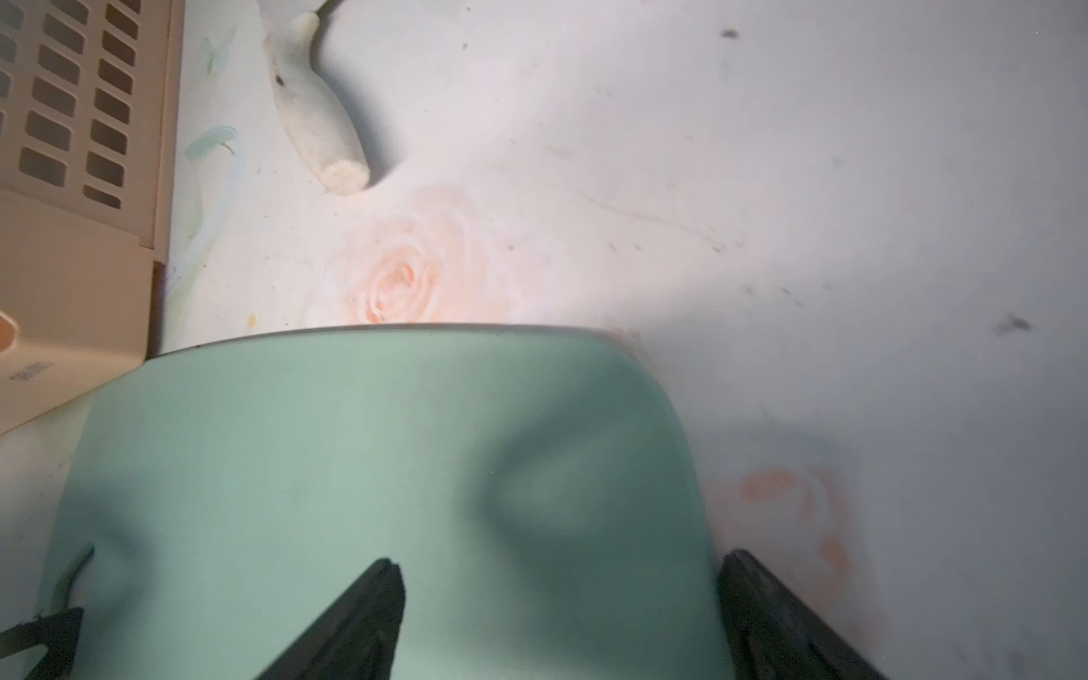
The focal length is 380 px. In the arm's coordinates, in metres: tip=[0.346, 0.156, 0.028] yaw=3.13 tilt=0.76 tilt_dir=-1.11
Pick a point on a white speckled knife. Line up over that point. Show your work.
White speckled knife: pixel (315, 119)
Where the gripper would land: (565, 547)
Gap right in the image ≈ -0.100 m
Gap up in the image ≈ 0.146 m
Image right, in the arm's axes = (cos(yaw), sin(yaw)) = (cos(3.13), sin(3.13)) = (-1.000, 0.012)
Image up, in the arm's axes = (-sin(yaw), cos(yaw)) = (-0.012, -1.000)
Move = gap right × image right + gap up × image up = -0.100 × (-1.000, 0.012) + 0.146 × (-0.012, -1.000) = (0.098, -0.147) m
Target = tip + move = (0.346, 0.156) + (0.098, -0.147) = (0.444, 0.009) m
Length of the move = √(0.098² + (-0.147)²) = 0.177 m
Lined up already (within 0.02 m)? 0.177 ≥ 0.02, so no
